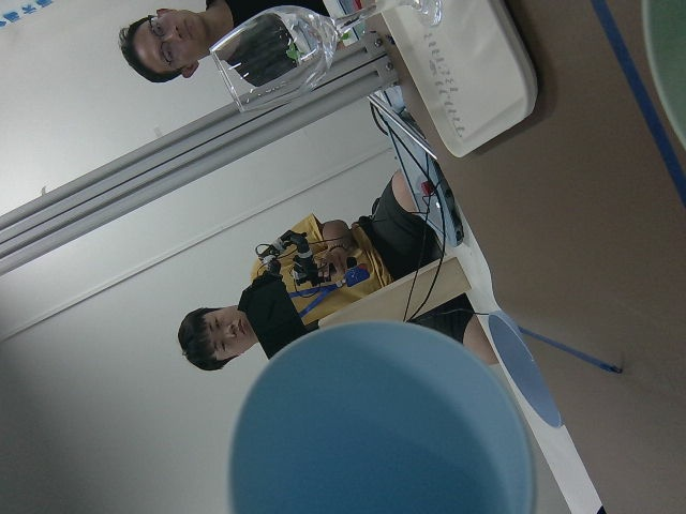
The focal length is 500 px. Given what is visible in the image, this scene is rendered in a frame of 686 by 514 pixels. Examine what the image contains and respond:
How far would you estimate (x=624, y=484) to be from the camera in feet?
1.879

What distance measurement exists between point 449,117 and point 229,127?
27.0 centimetres

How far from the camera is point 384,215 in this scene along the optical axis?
1.505 meters

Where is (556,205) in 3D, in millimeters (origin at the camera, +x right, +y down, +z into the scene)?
(174, -45, 407)

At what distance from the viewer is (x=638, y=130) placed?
0.275m

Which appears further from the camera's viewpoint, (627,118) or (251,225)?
(251,225)

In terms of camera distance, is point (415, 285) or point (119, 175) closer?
point (119, 175)

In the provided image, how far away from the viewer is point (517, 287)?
59.5cm

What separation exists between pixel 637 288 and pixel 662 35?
0.236m

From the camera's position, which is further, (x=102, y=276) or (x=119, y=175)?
(x=102, y=276)

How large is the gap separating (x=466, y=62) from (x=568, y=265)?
0.649 ft

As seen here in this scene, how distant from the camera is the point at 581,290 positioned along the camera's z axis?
440mm

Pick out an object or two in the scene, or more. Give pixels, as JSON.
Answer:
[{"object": "cup", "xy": [385, 425]}]

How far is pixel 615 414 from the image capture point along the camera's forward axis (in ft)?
1.642

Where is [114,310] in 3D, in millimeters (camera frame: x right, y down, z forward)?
(-1111, 243, 2415)

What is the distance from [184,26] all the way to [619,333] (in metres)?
1.449

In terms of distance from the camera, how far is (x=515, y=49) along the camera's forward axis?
0.334 metres

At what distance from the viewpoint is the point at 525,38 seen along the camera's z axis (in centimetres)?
33.5
